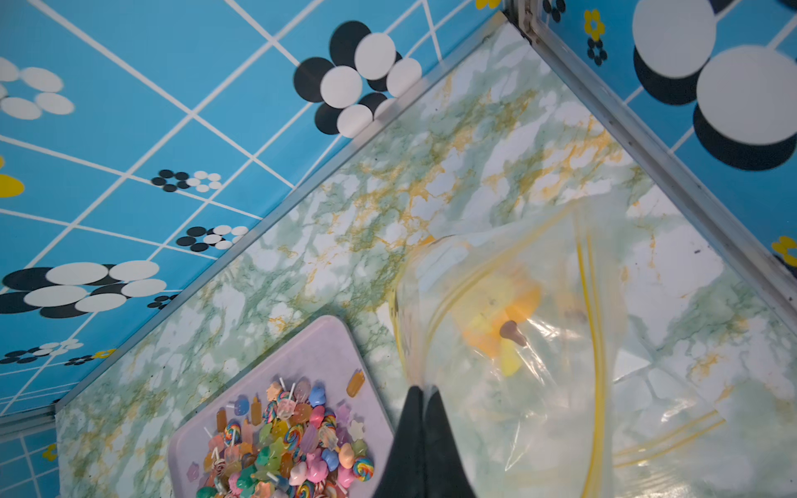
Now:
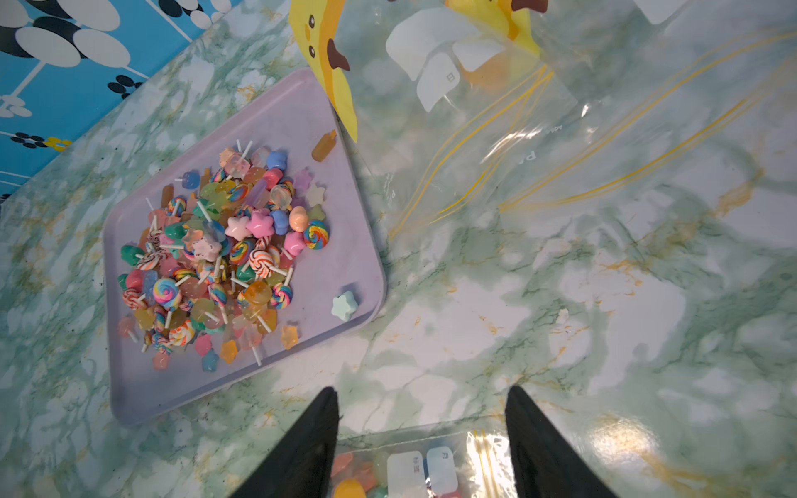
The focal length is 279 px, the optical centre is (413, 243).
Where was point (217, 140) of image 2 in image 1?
[260, 370]
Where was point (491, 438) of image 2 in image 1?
out of view
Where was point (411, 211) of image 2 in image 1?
hidden
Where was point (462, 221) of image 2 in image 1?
[480, 455]
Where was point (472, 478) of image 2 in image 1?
out of view
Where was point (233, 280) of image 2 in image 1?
out of view
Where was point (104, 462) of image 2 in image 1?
out of view
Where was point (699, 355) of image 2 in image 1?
out of view
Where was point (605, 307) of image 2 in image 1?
out of view
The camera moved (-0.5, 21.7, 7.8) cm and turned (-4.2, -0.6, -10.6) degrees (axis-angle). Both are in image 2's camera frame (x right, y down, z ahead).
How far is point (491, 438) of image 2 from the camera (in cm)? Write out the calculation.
In image 1: out of view, so can't triangulate
Depth by eye ≈ 20.4 cm
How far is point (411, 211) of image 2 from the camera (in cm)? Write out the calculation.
In image 1: hidden, so can't triangulate
Depth by eye ≈ 25.1 cm
